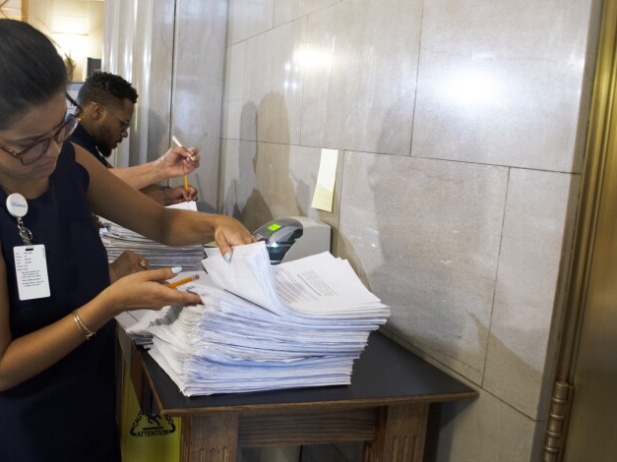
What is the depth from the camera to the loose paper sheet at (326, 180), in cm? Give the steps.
Edges: (328, 148), (321, 211)
Physical size parallel to the image plane ≈ 17.7 cm
Size in pixels = √((328 − 321)² + (211 − 148)²) = 63 px
Focal length ≈ 670 px
Depth = focal length × physical size ÷ size in pixels = 670 × 17.7 ÷ 63 = 188.2 cm
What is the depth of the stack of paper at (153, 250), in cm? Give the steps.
Edges: (105, 247), (203, 247)
Physical size parallel to the image plane ≈ 30.3 cm
Size in pixels = 203 − 105 = 98 px
Depth = focal length × physical size ÷ size in pixels = 670 × 30.3 ÷ 98 = 207.2 cm
